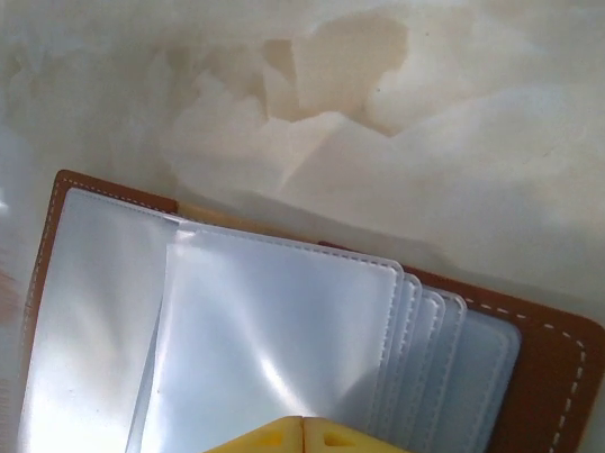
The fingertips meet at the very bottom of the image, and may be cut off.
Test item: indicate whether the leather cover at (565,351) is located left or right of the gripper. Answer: right
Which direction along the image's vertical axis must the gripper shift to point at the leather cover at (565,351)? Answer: up
